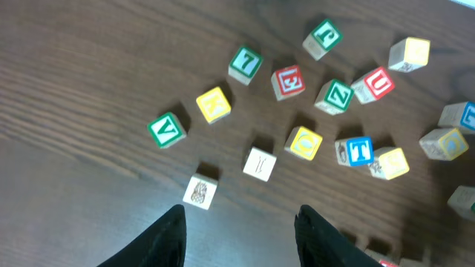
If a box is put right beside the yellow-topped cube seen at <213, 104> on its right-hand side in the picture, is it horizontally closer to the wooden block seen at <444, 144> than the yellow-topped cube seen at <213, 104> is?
Yes

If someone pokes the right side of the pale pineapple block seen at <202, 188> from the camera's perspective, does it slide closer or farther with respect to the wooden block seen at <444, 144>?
Farther

